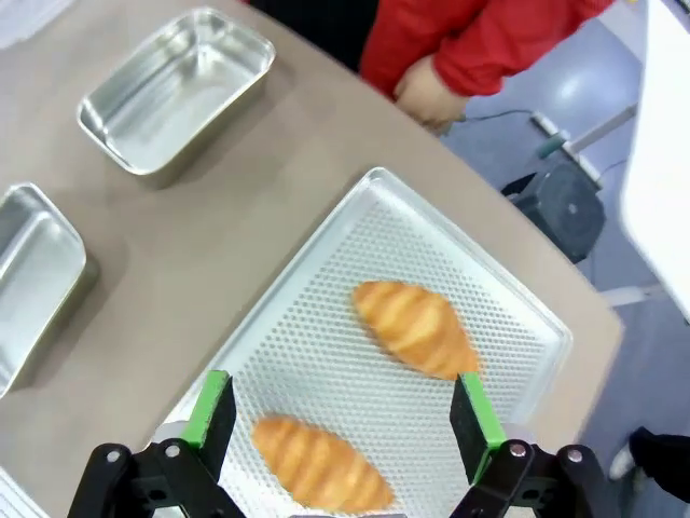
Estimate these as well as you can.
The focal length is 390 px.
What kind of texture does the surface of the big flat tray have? A grid of small dimples
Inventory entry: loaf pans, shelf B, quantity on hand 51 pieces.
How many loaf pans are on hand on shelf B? 51 pieces
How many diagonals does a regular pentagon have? A regular pentagon has five diagonals.
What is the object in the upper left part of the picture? It is an empty rectangular metal pan.
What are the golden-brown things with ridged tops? Pieces of bread
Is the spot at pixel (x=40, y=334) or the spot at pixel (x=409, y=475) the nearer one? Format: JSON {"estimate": "spot at pixel (x=40, y=334)"}
